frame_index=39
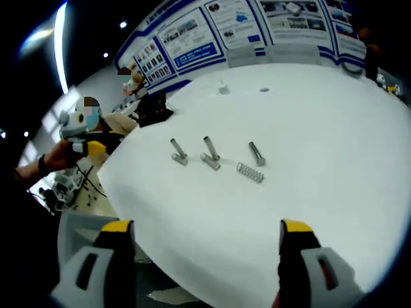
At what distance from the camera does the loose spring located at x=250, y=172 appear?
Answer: 0.223 m
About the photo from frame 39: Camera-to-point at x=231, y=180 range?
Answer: 0.235 m
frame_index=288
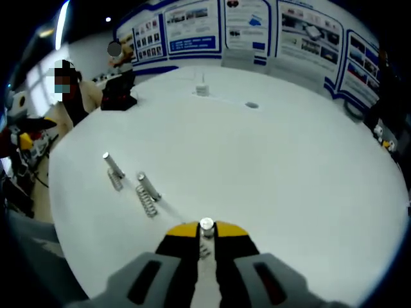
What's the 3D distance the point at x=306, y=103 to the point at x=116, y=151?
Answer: 0.689 m
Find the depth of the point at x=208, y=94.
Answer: 0.418 m
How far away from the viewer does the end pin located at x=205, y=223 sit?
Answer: 0.102 m
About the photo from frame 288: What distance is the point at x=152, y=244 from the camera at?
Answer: 0.139 m
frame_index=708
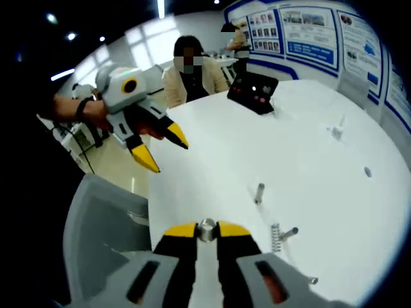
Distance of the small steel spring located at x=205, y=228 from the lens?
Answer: 0.104 m
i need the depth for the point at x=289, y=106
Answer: 0.440 m
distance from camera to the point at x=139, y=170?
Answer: 1.637 m
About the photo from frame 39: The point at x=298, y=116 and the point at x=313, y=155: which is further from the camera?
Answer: the point at x=298, y=116
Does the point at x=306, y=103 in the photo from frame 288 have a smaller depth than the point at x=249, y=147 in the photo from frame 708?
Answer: no
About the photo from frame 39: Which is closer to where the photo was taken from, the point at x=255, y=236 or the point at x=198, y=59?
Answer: the point at x=255, y=236
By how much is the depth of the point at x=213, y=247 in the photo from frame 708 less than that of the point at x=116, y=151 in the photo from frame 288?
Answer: 0.060 m
